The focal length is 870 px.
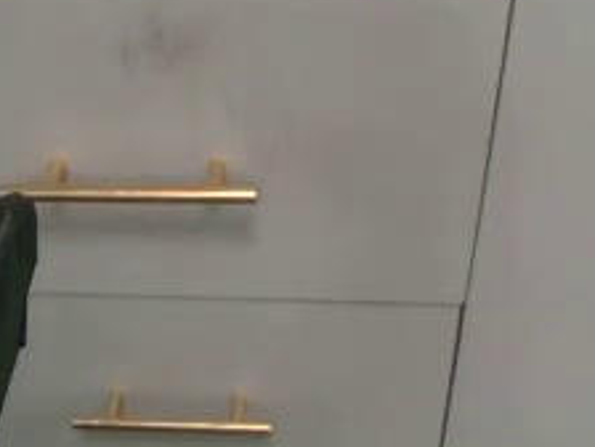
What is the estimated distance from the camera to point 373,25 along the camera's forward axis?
1.464 feet

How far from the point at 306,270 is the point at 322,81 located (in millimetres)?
149

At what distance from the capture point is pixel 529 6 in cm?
43.5

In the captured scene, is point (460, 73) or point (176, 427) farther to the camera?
point (176, 427)

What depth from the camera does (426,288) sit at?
0.58 m

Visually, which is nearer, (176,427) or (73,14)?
(73,14)

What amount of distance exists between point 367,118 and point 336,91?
0.03m

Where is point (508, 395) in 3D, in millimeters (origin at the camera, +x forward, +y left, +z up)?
(664, -162, -131)

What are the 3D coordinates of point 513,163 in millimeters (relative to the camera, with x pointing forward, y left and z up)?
(505, -125, 35)

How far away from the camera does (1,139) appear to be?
0.51m

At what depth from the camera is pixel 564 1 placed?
433 mm

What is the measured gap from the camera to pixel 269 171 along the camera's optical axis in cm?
51.8

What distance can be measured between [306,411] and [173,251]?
0.653ft

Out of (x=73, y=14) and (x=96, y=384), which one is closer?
(x=73, y=14)

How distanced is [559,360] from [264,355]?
215 mm

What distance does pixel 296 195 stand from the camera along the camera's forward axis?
0.53m

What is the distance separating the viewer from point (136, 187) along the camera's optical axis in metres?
0.52

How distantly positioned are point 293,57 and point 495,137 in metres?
0.12

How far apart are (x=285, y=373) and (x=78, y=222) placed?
0.20m

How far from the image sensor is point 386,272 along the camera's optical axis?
574 mm

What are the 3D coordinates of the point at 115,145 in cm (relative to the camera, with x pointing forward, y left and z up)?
(50.9, 10.6, 4.6)
